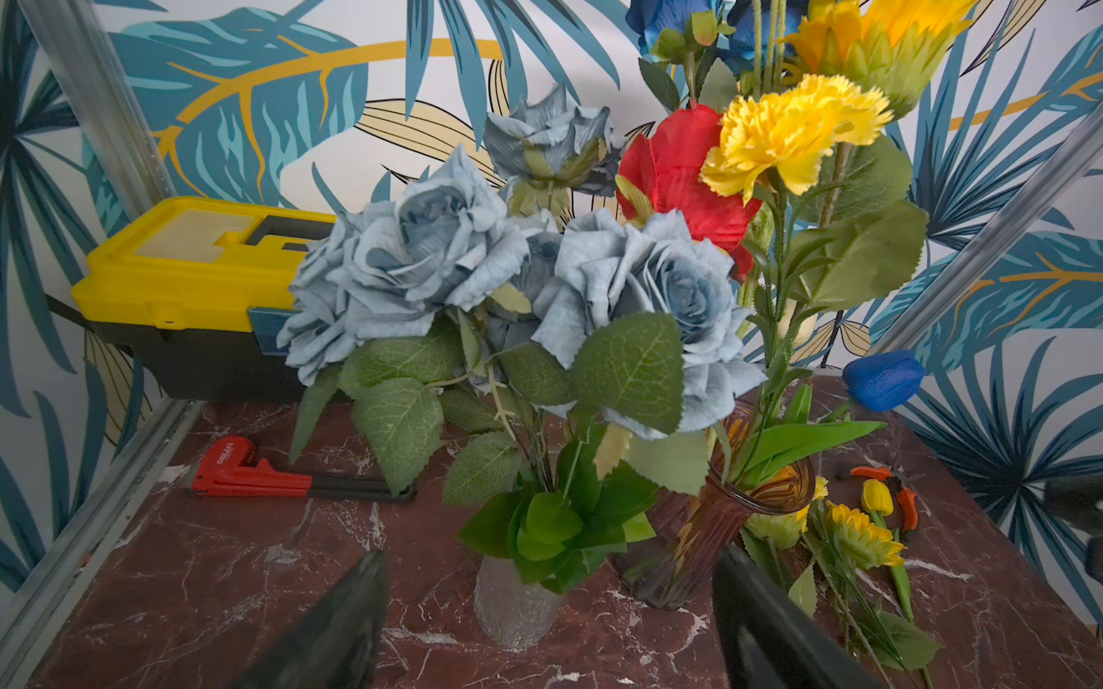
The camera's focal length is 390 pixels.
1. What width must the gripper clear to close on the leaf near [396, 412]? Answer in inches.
1.3 in
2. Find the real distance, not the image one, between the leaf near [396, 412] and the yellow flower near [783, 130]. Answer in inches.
7.5 in
